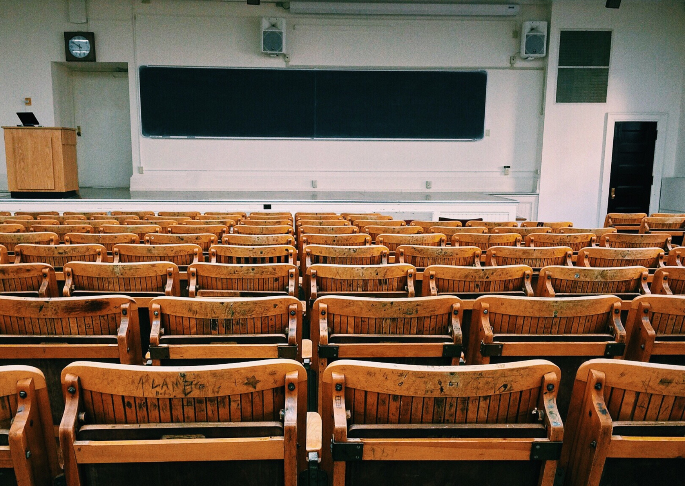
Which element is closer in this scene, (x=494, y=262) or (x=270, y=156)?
(x=494, y=262)

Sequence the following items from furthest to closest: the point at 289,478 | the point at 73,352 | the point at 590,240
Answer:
the point at 590,240, the point at 73,352, the point at 289,478

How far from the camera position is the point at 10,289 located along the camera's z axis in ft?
8.31

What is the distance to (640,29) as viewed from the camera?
30.8 ft

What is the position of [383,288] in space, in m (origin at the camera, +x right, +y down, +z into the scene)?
(0.22, 0.24, 2.58)

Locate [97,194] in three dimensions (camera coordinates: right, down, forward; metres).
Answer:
(-4.45, -0.89, 8.92)

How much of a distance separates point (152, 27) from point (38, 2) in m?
2.11

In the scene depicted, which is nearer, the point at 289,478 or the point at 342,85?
the point at 289,478

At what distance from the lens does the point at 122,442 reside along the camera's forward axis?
1.13m

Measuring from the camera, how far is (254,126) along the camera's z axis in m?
9.68

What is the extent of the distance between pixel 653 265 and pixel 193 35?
8.80 meters

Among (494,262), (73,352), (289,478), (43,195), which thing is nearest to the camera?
(289,478)

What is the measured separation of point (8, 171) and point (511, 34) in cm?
917

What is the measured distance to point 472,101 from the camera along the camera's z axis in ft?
32.0

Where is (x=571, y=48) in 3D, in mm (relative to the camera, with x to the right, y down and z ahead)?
(4346, -3705, 9344)

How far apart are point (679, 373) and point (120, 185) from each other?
10821 mm

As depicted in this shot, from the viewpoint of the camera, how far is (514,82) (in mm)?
9727

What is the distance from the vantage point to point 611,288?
264 cm

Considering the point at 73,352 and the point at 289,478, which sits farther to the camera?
the point at 73,352

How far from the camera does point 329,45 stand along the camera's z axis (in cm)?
948

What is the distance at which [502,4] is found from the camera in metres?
9.27

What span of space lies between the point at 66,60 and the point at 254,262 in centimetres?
820

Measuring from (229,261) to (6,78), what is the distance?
28.6 feet
